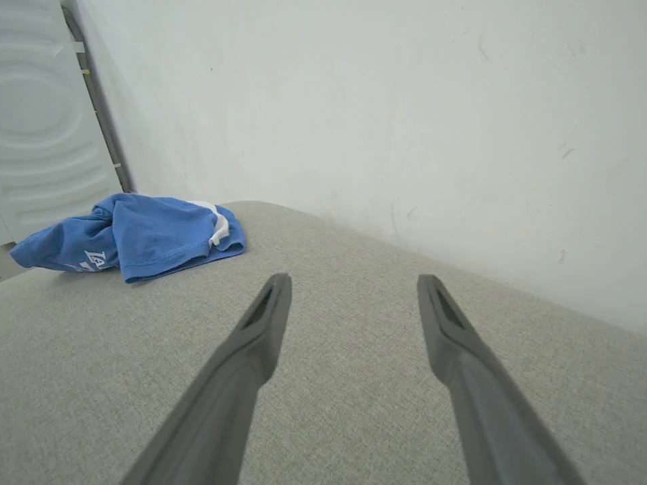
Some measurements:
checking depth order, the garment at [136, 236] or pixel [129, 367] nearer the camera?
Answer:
Pixel [129, 367]
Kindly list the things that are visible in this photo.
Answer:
A blue and white cloth item, two gripper fingers, a grey-beige textured surface, a pale wall, and a white ridged panel with a dark strip along its edge are visible.
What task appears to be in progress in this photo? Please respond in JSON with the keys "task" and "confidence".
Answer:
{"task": "possibly approaching an item on the surface in order to grasp or fold it; nothing is held yet", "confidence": "low"}
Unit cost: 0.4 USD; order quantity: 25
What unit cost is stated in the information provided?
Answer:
0.4 USD
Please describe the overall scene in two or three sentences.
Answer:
A crumpled blue cloth item with white details lies toward the left of a grey-beige, textured surface. Two dark gripper fingers extend into the view from the bottom, open and empty. Behind the surface is a plain pale wall with a few scuff marks, and a white panel with moulded ridges stands at the upper left.
